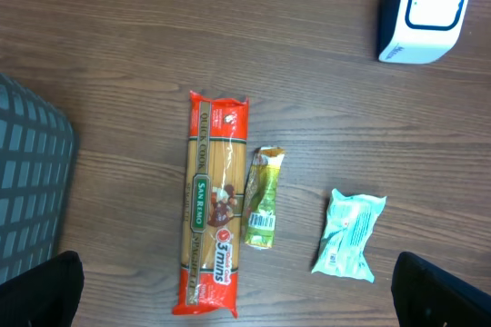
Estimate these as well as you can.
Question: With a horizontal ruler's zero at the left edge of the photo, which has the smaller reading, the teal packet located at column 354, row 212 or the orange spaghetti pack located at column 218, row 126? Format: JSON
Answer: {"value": "the orange spaghetti pack"}

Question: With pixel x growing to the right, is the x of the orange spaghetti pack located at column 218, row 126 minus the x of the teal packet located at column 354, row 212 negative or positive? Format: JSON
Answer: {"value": "negative"}

